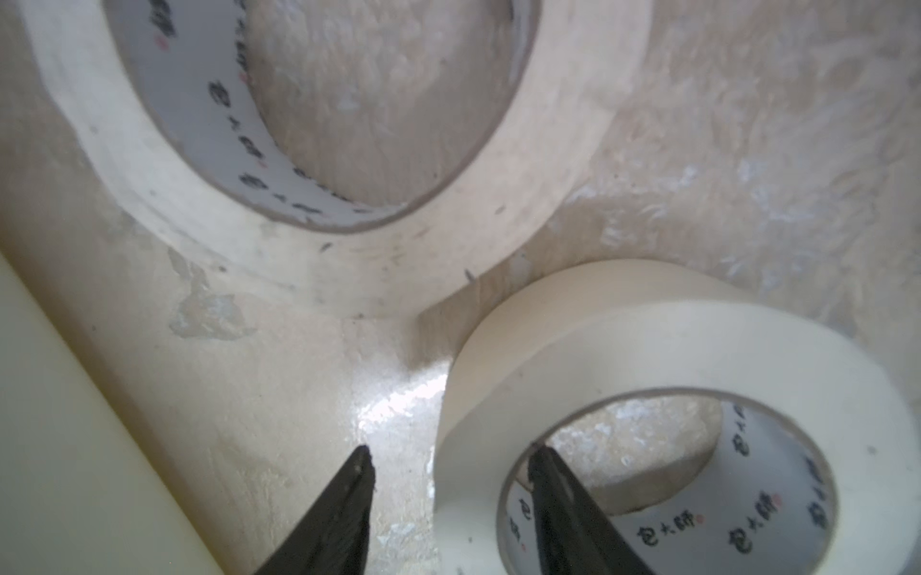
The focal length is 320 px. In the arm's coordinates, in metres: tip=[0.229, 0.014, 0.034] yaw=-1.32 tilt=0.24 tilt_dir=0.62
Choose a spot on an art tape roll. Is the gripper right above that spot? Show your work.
Art tape roll: at (804, 496)
Spot straight below the gripper: (457, 469)
Error right in the image ≈ 0.091 m
Error up in the image ≈ 0.001 m
Image right, in the arm's axes = (cos(yaw), sin(yaw)) = (cos(-1.32), sin(-1.32)) = (0.248, -0.969)
Image up, in the arm's axes = (-sin(yaw), cos(yaw)) = (0.969, 0.248)
Move = error right × image right + error up × image up = 0.091 × (0.248, -0.969) + 0.001 × (0.969, 0.248) = (0.024, -0.088) m
New position = tip + move = (0.229, 0.014) + (0.024, -0.088) = (0.253, -0.074) m
Length of the move = √(0.024² + (-0.088)²) = 0.091 m
Lined up (within 0.02 m)? 0.091 ≥ 0.02, so no
